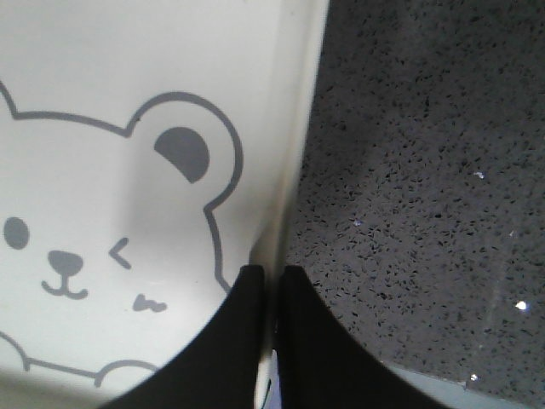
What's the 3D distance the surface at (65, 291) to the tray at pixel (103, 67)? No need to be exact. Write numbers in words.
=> seventy-nine millimetres
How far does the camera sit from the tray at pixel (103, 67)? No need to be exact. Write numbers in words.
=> one hundred thirty-nine millimetres
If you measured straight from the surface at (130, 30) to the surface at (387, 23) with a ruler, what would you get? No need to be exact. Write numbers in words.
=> one hundred thirty-one millimetres
